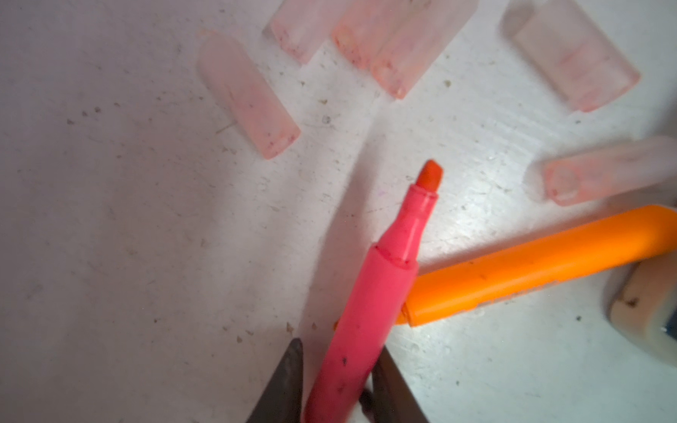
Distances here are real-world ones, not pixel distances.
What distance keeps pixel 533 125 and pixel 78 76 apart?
0.164 metres

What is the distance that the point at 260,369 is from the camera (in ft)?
0.332

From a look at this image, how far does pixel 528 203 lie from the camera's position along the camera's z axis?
0.093 meters

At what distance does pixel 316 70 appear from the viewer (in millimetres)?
90

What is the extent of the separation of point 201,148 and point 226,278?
4.6 centimetres

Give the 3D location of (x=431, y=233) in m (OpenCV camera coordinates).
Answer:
(0.034, 0.008, 0.094)

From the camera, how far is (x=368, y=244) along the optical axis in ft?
0.314

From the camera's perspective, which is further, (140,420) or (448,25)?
(140,420)

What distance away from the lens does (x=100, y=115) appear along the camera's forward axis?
0.093m

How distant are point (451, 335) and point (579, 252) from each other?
0.050m

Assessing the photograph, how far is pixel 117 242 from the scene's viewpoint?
97 millimetres

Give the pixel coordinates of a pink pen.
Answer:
[367, 310]

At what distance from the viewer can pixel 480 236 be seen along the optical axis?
9.4 centimetres

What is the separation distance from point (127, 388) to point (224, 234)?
0.237 feet

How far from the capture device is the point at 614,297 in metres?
0.096

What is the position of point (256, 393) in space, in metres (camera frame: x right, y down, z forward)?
(-0.033, 0.068, 0.102)

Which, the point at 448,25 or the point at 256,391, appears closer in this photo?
the point at 448,25
